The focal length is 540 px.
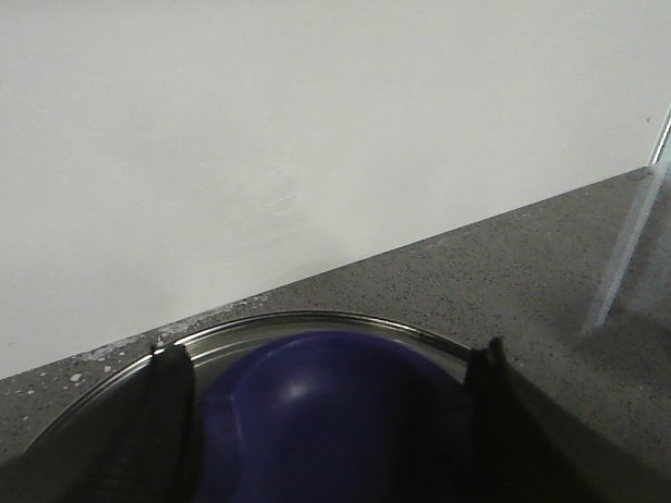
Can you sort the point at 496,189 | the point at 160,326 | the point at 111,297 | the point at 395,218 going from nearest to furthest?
the point at 111,297, the point at 160,326, the point at 395,218, the point at 496,189

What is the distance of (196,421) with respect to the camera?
0.101 meters

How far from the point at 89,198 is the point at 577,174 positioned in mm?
520

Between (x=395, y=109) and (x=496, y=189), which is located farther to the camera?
(x=496, y=189)

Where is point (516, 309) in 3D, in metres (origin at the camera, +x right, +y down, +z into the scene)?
(0.147, 0.047, 0.439)

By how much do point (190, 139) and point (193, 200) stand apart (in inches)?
1.69

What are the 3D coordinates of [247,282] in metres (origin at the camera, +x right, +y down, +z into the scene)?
(-0.069, 0.024, 0.420)

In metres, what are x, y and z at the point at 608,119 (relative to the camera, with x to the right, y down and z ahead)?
(0.300, -0.146, 0.595)

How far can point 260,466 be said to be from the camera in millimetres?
104

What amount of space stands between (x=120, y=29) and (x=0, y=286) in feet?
0.550

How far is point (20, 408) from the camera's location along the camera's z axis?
33.6 centimetres

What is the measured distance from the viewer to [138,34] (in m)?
0.292

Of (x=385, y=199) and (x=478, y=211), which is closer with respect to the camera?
(x=385, y=199)

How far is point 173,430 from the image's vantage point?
0.105 m

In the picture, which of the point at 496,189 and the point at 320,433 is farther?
the point at 496,189

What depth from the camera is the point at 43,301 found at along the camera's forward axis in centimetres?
34.2

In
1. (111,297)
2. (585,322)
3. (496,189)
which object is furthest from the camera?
(496,189)

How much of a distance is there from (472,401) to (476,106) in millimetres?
400

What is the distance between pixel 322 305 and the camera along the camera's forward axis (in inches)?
16.68

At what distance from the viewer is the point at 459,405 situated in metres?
0.110

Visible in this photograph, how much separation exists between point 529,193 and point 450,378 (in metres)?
0.512

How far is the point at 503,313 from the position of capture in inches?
17.12
